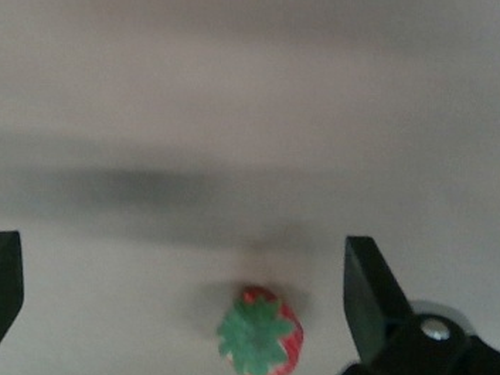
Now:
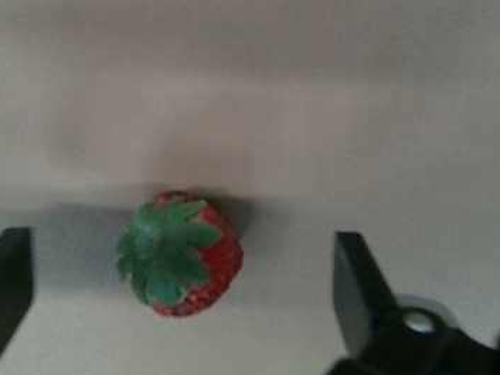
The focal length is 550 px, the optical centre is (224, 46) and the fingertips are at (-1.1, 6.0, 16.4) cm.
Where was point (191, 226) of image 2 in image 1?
[275, 323]
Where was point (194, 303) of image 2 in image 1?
out of view
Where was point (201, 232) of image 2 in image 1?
[283, 328]
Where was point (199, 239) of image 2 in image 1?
[281, 333]
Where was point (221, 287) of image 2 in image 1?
[293, 363]
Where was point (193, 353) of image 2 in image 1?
out of view
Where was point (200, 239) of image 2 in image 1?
[282, 333]
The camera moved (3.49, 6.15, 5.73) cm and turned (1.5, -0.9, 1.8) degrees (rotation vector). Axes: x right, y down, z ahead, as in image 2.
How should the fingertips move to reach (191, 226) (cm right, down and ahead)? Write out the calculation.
Same point in image 1: (275, 323)
Lens distortion: small
Without the rotation = (275, 323) rotated by (-1.5, 0.9, -1.8) degrees = (294, 340)
Disparity in y = 340 - 226 = 114 px
Pixels from centre = 340 - 46 = 294 px
Depth = (focal length · move down - pixels from centre · move ahead) / disparity = (550 · 6.15 - 294 · 5.73) / 114 = (3382.5 - 1684.62) / 114 = 1697.88 / 114 = 14.9 cm
Right of the camera = (x - centre x) · depth / focal length = (191 - 224) · 14.9 / 550 = -0.9 cm
Down from the camera = (y - centre y) · depth / focal length = (226 - 46) · 14.9 / 550 = 4.9 cm
From the fingertips = (right, down, depth) - fingertips = (-0.9, 4.9, 14.9) - (-1.1, 6.0, 16.4) = (0.2, -1.1, -1.5) cm
Between the fingers? maybe
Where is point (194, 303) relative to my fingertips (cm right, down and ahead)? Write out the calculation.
Same point in image 1: out of view, so can't triangulate
Estimated depth ≈ 14.4 cm
Right of the camera = (x - centre x) · depth / focal length = (194 - 224) · 14.4 / 550 = -0.8 cm
Down from the camera = (y - centre y) · depth / focal length = (303 - 46) · 14.4 / 550 = 6.7 cm
From the fingertips = (right, down, depth) - fingertips = (-0.8, 6.7, 14.4) - (-1.1, 6.0, 16.4) = (0.3, 0.7, -2.0) cm
Between the fingers? yes
